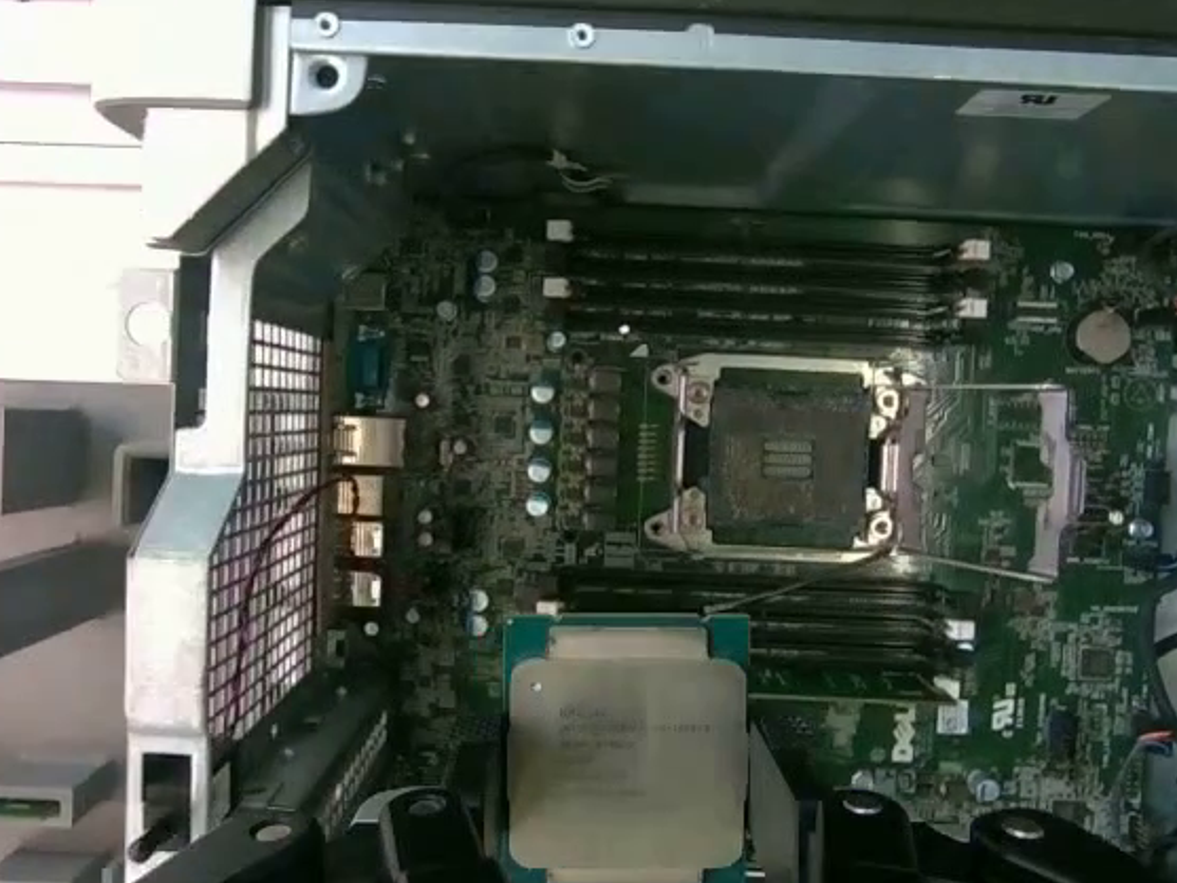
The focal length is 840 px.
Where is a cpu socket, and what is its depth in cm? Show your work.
Position in the image: (797, 448)
Opposite edges: (672, 452), (911, 464)
Size in pixels = √((911 - 672)² + (464 - 452)²) = 239 px
Physical size ≈ 8.7 cm
Distance from the camera = focal length × physical size / size in pixels = 840 × 8.7 / 239 = 30.6 cm
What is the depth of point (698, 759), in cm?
14.5
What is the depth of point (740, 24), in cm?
16.2
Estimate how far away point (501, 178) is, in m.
0.286
